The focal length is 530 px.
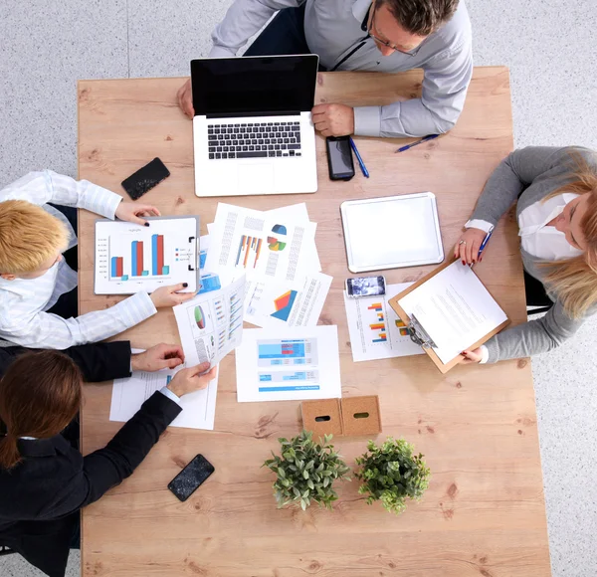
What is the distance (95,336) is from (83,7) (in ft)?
5.04

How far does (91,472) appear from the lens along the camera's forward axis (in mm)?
1178

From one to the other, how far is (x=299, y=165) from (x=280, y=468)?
0.75 m

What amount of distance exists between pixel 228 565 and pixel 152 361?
1.65 feet

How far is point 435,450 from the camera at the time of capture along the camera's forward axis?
50.6 inches

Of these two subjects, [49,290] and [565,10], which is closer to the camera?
[49,290]

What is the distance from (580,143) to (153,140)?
5.50 ft

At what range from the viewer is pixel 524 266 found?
4.49 feet

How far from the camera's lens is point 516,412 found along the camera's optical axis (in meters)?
1.31

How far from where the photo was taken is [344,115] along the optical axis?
4.54 feet

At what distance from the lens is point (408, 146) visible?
1.42 meters

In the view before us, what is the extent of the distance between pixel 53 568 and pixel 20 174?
1436mm

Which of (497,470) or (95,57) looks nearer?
(497,470)

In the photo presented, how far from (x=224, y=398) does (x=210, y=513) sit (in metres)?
0.26

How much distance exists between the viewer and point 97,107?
1399 millimetres

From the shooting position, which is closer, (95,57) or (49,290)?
(49,290)

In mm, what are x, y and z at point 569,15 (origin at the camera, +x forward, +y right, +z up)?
(2186, 1109, 1118)

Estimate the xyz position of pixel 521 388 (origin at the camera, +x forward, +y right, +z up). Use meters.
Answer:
(1.32, 0.55, -0.25)

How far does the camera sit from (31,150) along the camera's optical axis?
2.08 metres

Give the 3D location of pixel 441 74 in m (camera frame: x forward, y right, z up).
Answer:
(1.34, 0.36, 0.54)

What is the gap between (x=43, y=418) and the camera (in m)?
1.08
